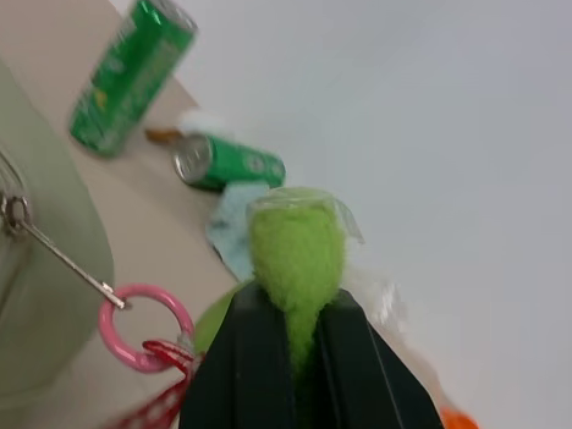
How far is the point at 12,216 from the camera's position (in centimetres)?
11.8

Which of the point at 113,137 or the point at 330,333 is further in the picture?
the point at 113,137

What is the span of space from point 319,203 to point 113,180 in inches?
14.41

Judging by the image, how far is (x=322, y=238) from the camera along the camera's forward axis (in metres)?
0.081

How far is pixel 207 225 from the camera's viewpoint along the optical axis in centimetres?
45.6

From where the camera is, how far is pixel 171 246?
1.341ft

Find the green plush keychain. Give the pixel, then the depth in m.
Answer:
[296, 241], 0.080 m

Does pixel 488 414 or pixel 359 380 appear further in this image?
pixel 488 414

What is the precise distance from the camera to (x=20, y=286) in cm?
12.7

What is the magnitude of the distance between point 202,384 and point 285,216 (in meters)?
0.031

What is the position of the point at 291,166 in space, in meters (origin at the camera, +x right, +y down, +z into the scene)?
(0.006, -0.062, 0.645)

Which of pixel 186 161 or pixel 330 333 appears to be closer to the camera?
pixel 330 333

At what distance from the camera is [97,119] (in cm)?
39.6

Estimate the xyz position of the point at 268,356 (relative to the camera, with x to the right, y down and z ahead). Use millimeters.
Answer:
(-3, 20, 66)

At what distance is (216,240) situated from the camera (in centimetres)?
44.7

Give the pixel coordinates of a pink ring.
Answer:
(148, 325)

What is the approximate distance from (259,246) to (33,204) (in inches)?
3.09

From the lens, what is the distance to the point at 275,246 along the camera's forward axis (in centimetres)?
8.0

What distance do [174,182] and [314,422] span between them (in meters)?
0.436
